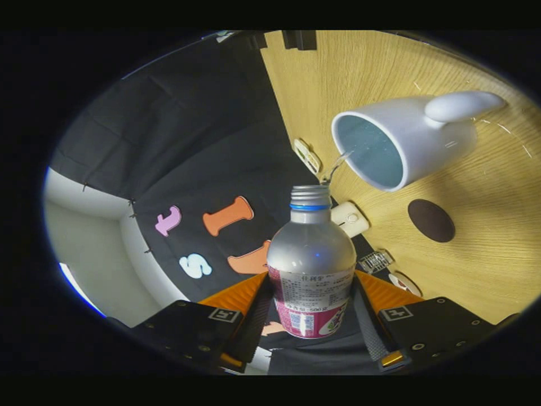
how far away is the spot at pixel (162, 241) from the camera in this shot
Reply in plain English. Maybe 1.138m.
How distant is the spot at pixel (199, 283) from the spot at pixel (160, 217)? Reply in plain English. 0.580m
I'd like the distance from the camera to the spot at pixel (311, 211). Reply in plain English. About 0.112m from the camera.
Let me know the depth of the spot at pixel (216, 153). Reply in plain English. It's 1.020m away.
